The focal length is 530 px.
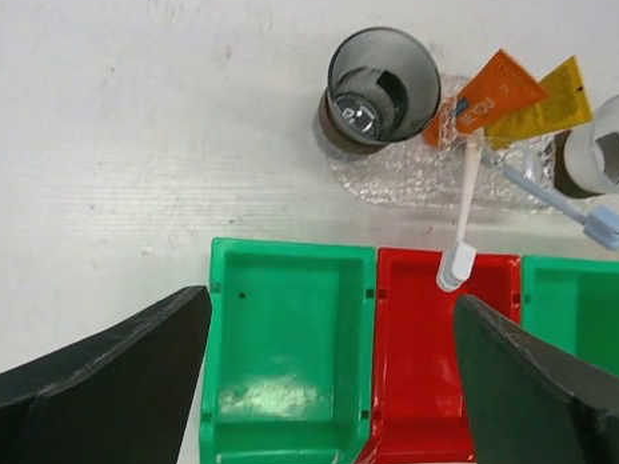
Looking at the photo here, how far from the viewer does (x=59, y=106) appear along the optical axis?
437mm

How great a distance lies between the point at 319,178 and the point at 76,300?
223 millimetres

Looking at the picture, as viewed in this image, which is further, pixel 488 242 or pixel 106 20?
pixel 488 242

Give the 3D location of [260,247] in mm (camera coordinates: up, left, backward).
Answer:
(-11, 34, -375)

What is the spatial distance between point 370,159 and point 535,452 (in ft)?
1.334

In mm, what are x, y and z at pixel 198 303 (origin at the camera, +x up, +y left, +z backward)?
(-20, 30, -145)

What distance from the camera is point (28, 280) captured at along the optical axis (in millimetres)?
423

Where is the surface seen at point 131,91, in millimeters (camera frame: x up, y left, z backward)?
(117, 147, -447)

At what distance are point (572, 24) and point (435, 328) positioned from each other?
34.5cm

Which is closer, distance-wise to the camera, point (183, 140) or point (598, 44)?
point (183, 140)

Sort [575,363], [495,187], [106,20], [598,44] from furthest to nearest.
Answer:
1. [598,44]
2. [106,20]
3. [495,187]
4. [575,363]

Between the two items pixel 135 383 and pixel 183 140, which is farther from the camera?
pixel 183 140

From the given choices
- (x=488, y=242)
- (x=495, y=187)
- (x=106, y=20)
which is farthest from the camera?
(x=488, y=242)

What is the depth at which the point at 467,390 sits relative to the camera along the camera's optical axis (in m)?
0.129

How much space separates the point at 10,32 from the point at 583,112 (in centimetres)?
44.1

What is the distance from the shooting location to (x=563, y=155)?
43.0 cm

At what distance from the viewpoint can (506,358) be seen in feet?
0.318

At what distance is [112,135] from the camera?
44.2 cm

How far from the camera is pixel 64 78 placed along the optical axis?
0.439 meters

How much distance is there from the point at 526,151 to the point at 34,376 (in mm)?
398

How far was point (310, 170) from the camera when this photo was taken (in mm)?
466

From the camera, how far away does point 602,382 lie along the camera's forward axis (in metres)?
0.081

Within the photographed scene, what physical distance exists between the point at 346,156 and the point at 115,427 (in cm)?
39.5
